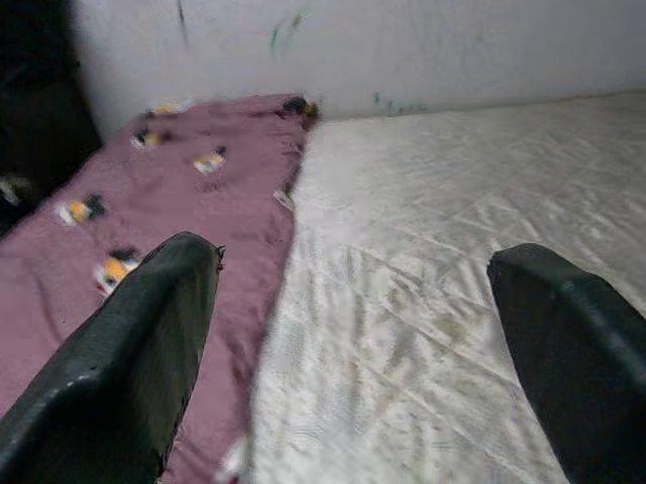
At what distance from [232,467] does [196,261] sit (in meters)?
0.41

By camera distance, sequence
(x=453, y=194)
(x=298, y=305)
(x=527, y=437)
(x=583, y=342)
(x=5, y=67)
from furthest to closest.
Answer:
(x=5, y=67) > (x=453, y=194) > (x=298, y=305) > (x=527, y=437) > (x=583, y=342)

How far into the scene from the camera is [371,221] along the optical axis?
0.81m

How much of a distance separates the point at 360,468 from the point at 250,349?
199 millimetres

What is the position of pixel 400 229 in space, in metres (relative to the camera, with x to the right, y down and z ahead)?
(0.144, -0.017, 0.776)

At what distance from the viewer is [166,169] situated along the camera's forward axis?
1.05 m

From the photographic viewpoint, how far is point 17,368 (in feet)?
1.83

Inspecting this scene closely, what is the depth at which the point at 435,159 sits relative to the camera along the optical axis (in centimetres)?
101.5

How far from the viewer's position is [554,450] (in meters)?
0.08

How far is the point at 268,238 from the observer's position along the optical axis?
2.486 feet

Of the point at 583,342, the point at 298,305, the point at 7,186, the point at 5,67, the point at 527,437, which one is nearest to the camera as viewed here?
the point at 583,342

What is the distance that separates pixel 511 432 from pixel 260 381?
29.5 cm

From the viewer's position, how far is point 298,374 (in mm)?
526

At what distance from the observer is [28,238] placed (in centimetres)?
86.6

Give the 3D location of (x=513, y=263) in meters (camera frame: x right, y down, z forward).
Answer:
(0.042, 0.006, 0.090)

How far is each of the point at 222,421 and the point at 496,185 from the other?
0.73 meters

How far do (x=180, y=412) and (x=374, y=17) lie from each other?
1338mm

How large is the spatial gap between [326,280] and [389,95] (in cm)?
86.6

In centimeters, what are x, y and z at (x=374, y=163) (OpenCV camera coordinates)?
(12.7, -18.8, 103.3)

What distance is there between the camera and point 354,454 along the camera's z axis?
0.43 meters

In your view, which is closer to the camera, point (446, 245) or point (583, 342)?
point (583, 342)

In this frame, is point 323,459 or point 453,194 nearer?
point 323,459

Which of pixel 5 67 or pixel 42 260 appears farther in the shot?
pixel 5 67
